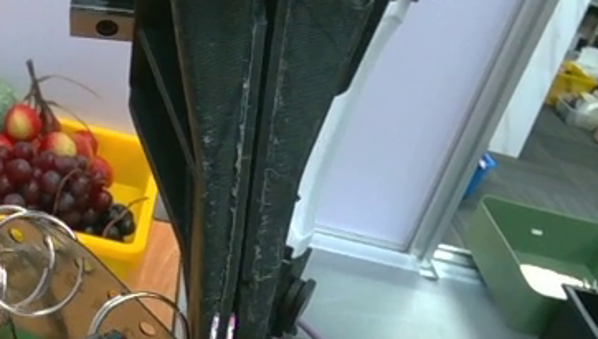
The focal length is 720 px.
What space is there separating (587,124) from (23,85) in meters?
4.86

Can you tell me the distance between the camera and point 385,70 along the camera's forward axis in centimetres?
82.1

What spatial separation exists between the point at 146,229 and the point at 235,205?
1.789ft

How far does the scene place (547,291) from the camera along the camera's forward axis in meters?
0.81

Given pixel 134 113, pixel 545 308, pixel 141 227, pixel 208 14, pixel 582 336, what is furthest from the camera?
pixel 545 308

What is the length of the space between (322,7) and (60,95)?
0.74m

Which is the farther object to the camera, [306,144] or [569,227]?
[569,227]

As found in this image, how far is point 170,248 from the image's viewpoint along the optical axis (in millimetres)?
762

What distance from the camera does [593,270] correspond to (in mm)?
1000

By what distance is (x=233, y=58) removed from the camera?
0.454 feet

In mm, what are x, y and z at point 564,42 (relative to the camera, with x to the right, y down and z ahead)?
(1371, -650, 4092)

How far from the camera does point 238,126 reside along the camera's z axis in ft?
0.46

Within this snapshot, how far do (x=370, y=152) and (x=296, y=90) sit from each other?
0.73m

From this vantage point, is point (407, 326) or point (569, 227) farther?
point (569, 227)

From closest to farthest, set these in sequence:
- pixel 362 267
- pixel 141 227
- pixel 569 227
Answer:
pixel 141 227
pixel 362 267
pixel 569 227

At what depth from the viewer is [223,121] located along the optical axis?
0.459ft

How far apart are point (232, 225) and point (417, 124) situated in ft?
2.39

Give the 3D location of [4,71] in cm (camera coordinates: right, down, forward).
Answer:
(-33.7, -11.3, 80.0)

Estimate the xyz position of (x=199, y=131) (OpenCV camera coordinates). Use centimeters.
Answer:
(-2.0, -0.7, 14.0)

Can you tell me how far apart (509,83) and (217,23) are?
73.8 cm

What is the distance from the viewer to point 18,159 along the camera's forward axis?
0.64m

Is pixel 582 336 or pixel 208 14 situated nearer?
pixel 208 14

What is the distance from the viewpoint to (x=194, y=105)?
13.9 cm
